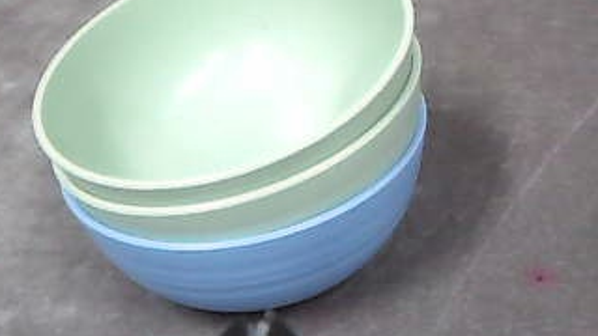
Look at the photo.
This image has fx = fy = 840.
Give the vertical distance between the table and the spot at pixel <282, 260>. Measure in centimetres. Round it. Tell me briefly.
The spot at pixel <282, 260> is 4cm above the table.

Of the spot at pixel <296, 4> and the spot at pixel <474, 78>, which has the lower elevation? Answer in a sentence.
Of the spot at pixel <296, 4> and the spot at pixel <474, 78>, the spot at pixel <474, 78> is lower.

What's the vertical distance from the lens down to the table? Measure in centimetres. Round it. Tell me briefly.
The camera is 22cm above the table.

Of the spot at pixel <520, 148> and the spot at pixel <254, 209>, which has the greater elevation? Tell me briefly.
The one that's higher is the spot at pixel <254, 209>.

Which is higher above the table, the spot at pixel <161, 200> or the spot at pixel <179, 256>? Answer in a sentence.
Of the spot at pixel <161, 200> and the spot at pixel <179, 256>, the spot at pixel <161, 200> is higher.

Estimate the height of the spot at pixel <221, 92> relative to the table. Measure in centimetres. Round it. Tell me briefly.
The spot at pixel <221, 92> is 4cm above the table.

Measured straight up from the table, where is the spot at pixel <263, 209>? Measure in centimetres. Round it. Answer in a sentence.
Relative to the table, the height of the spot at pixel <263, 209> is 7cm.

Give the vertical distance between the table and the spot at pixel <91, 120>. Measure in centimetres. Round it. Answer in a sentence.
Measured up from the table, the spot at pixel <91, 120> is at 6cm.

